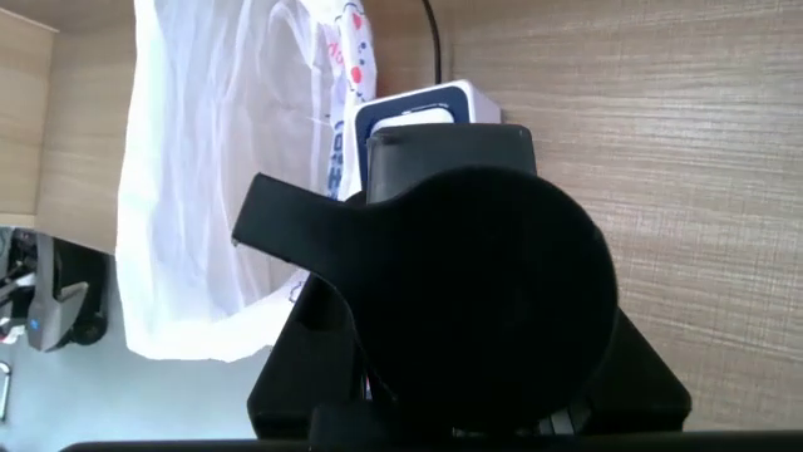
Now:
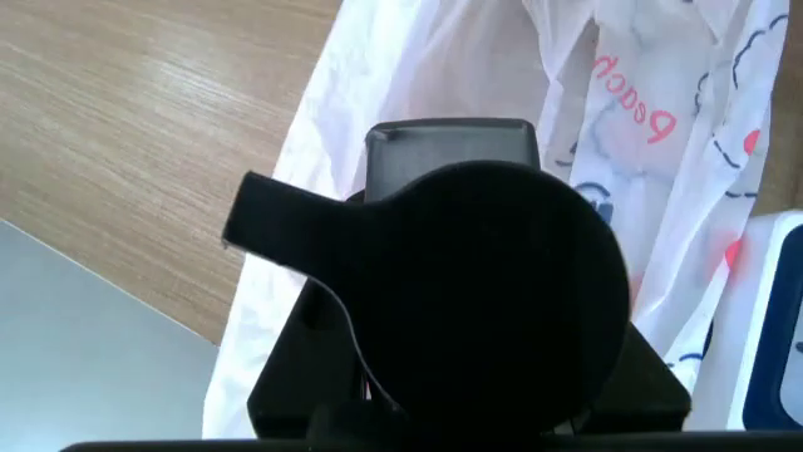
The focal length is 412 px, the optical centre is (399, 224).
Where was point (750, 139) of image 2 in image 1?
[360, 70]
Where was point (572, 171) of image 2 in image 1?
[336, 117]
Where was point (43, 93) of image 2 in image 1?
[105, 176]
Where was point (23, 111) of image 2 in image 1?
[99, 189]
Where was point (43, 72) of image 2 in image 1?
[102, 164]
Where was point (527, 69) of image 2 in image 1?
[299, 67]
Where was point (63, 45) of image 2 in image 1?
[107, 146]
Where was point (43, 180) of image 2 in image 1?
[115, 223]
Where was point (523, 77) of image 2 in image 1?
[299, 72]
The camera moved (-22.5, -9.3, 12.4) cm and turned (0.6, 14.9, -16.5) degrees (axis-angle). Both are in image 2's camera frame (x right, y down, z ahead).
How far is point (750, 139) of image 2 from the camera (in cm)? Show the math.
Same point in image 1: (360, 70)
Lens distortion: small
With the camera's turn undone = (360, 70) rotated by (-0.6, -14.9, 16.5) degrees = (297, 47)
Shift in x = 297 - 750 = -453 px
Pixels from centre = 297 - 399 = -102 px
Depth = (focal length · move right - pixels from centre · move ahead) / shift = (412 · (-22.5) - (-102) · 12.4) / (-453) = (-9270 - (-1264.8)) / (-453) = -8005.2 / (-453) = 17.7 cm
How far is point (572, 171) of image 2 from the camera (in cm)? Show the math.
Same point in image 1: (336, 117)
Lens distortion: small
With the camera's turn undone = (336, 117) rotated by (-0.6, -14.9, 16.5) degrees = (257, 84)
Shift in x = 257 - 572 = -315 px
Pixels from centre = 257 - 399 = -142 px
Depth = (focal length · move right - pixels from centre · move ahead) / shift = (412 · (-22.5) - (-142) · 12.4) / (-315) = (-9270 - (-1760.8)) / (-315) = -7509.2 / (-315) = 23.8 cm
